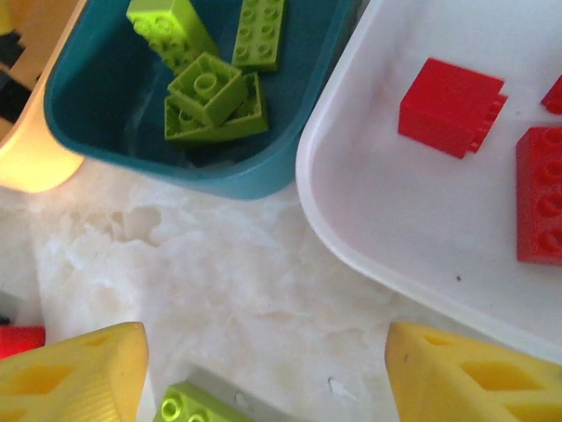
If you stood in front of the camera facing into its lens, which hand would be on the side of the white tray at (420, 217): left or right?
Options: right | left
left
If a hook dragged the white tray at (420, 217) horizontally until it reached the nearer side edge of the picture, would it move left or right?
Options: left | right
right
